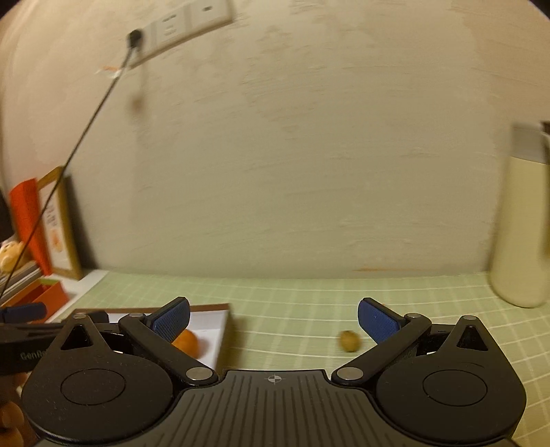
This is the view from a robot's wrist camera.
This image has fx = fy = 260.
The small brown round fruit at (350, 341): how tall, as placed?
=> It's 2.5 centimeters tall.
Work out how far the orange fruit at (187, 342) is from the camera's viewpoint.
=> It's about 29.8 centimeters away.
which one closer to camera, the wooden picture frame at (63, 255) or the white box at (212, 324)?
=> It's the white box.
